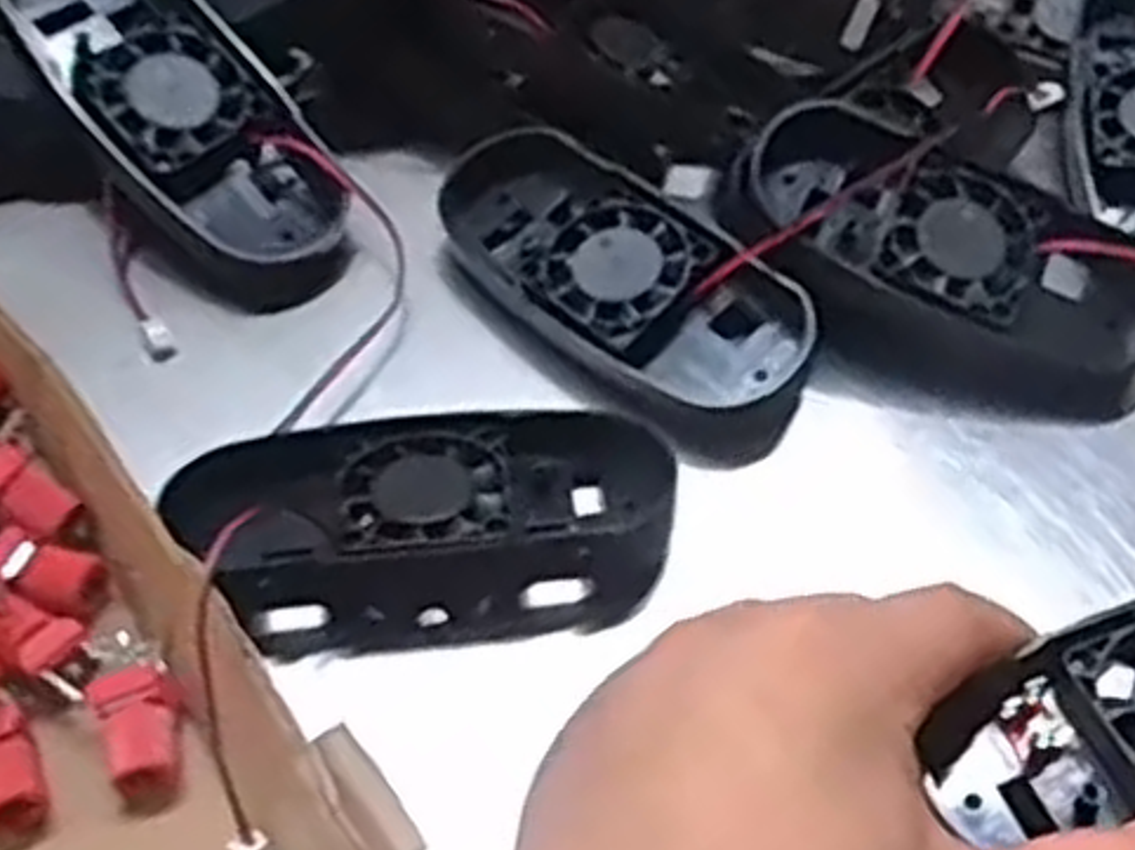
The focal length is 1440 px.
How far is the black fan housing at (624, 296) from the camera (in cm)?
38.7
